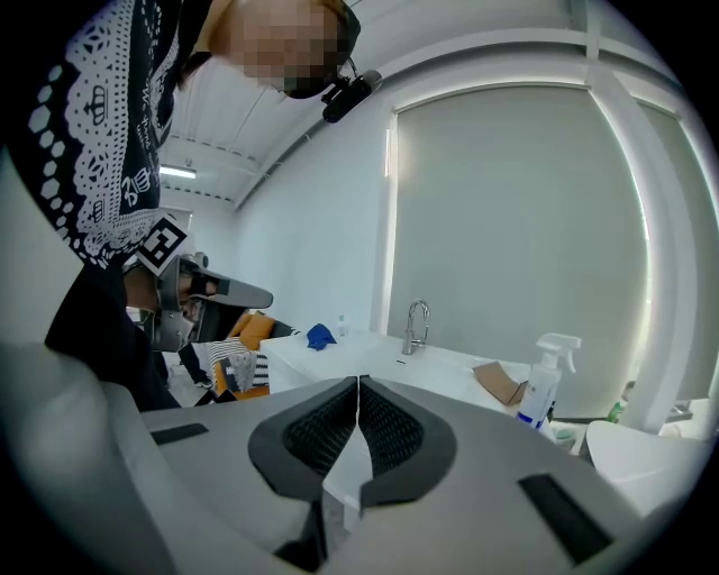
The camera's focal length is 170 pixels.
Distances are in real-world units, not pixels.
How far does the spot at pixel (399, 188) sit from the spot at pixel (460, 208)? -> My estimate is 447 mm.
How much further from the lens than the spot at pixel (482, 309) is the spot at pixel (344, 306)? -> 347 mm farther.
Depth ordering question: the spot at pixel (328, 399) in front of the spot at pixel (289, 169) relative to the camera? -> yep
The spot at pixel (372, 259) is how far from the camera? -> Approximately 959 mm.
